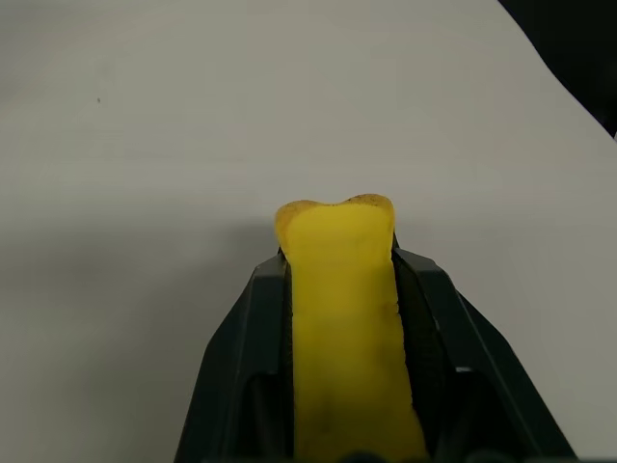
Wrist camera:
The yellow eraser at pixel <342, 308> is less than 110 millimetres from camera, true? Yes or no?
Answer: yes
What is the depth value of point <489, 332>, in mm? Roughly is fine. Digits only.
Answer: 65
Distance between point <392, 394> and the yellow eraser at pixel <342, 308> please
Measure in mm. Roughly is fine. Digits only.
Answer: 19
